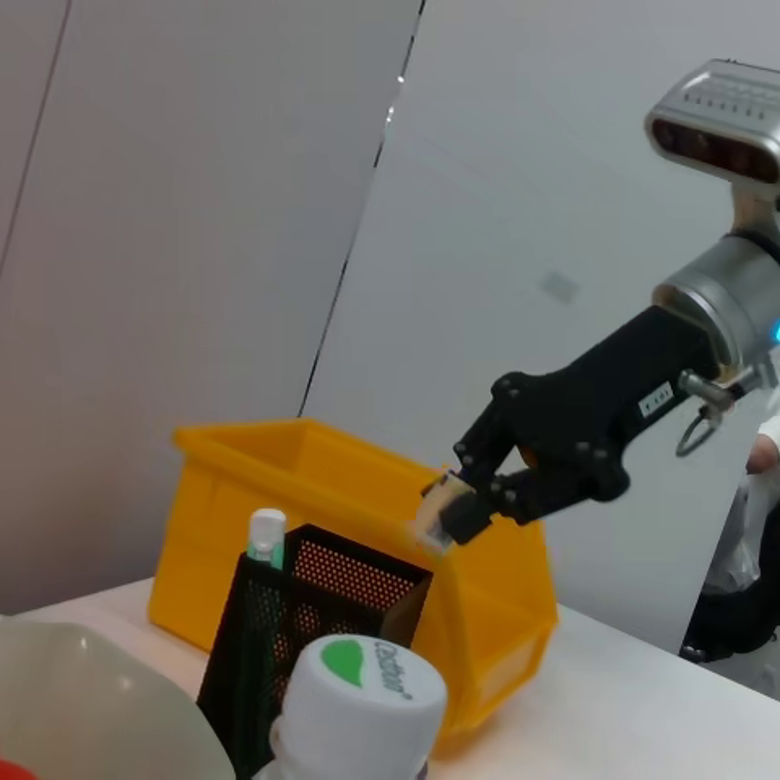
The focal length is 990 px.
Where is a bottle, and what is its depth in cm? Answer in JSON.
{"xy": [363, 707], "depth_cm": 19.0}
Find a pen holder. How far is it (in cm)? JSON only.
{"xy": [277, 616], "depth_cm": 42.7}
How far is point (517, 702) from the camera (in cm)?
63.6
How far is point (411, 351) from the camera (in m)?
0.91
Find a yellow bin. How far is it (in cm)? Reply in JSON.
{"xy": [489, 613], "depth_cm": 62.6}
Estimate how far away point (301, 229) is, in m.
0.81
